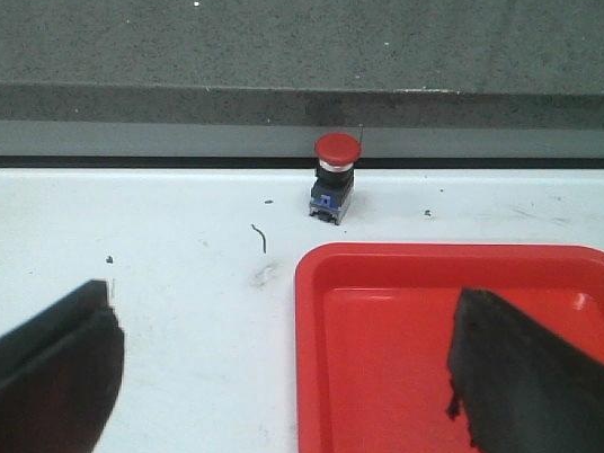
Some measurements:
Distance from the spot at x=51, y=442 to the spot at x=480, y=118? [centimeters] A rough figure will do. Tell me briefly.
The spot at x=51, y=442 lies at a distance from the spot at x=480, y=118 of about 48 cm.
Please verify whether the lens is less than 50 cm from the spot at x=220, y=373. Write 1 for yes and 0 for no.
1
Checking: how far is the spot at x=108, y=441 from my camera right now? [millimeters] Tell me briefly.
The estimated depth of the spot at x=108, y=441 from the camera is 356 mm.
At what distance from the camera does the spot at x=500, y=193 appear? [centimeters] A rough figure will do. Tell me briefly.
The spot at x=500, y=193 lies at roughly 53 cm from the camera.
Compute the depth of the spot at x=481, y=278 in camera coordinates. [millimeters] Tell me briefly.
Relative to the camera, the spot at x=481, y=278 sits at a depth of 442 mm.
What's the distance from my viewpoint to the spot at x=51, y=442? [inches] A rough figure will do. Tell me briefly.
The distance from the camera to the spot at x=51, y=442 is 3 in.
